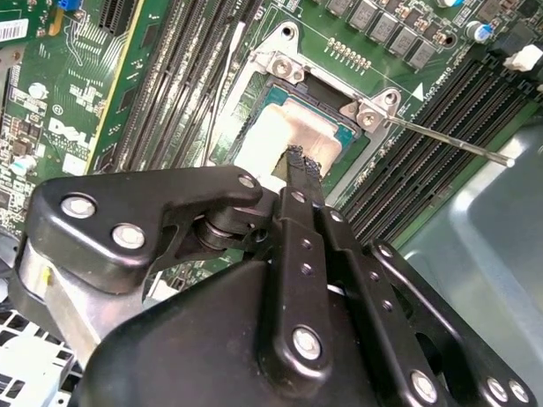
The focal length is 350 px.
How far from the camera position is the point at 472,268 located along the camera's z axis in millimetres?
161

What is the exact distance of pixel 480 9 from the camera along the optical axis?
0.459 ft

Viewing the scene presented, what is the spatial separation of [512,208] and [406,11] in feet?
0.326

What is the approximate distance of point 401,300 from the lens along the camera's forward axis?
0.359ft

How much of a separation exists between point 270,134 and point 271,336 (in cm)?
11.9

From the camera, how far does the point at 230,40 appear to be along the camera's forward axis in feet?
0.496

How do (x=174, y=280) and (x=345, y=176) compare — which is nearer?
(x=345, y=176)

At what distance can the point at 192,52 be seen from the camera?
0.153 meters

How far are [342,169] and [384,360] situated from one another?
0.123 m

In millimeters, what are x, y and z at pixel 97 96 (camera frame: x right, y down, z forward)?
(-85, -52, 168)

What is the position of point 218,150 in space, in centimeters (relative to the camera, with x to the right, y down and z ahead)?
(-2.7, -2.7, 17.9)

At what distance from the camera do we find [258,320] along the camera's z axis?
7.0 cm

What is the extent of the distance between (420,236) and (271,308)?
0.513 feet

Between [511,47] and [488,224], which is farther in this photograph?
[488,224]

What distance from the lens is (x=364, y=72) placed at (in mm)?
157

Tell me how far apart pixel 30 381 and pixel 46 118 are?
0.558ft

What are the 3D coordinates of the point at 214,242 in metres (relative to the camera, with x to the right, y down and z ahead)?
(-0.018, 0.012, 0.109)

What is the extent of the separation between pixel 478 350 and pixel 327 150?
104 millimetres

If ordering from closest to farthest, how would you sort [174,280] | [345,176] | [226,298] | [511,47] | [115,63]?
[226,298]
[511,47]
[115,63]
[345,176]
[174,280]

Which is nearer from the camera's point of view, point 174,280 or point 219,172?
point 219,172

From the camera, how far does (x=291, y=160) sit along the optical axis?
0.506ft

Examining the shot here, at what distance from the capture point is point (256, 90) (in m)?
0.163

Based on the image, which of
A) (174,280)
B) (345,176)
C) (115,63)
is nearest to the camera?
(115,63)
